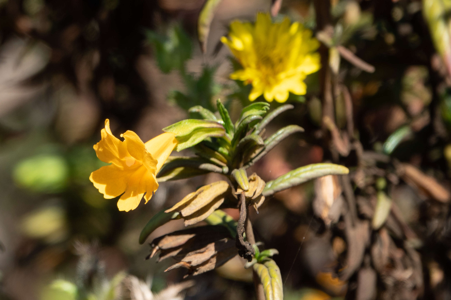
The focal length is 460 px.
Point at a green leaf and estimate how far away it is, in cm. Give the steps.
Pixel: (302, 176)
Endpoints: (261, 193), (345, 167)
Apparent span = √((345 − 261)² + (193 − 167)²) = 88 px
True span ≈ 3.0 cm
Distance from the camera = focal length × true span ÷ apparent span = 460 × 3.0 ÷ 88 = 15.7 cm
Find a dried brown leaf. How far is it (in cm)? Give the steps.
Pixel: (200, 198)
Endpoints: (165, 212), (228, 183)
Apparent span = √((228 − 165)² + (212 − 183)²) = 69 px
True span ≈ 2.2 cm
Distance from the camera = focal length × true span ÷ apparent span = 460 × 2.2 ÷ 69 = 14.7 cm
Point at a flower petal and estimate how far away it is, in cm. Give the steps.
Pixel: (133, 191)
Endpoints: (125, 210), (143, 166)
Apparent span = √((143 − 125)² + (210 − 166)²) = 48 px
True span ≈ 1.6 cm
Distance from the camera = focal length × true span ÷ apparent span = 460 × 1.6 ÷ 48 = 15.3 cm
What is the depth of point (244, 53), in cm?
20.7
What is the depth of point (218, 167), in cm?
15.8
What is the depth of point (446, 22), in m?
0.196
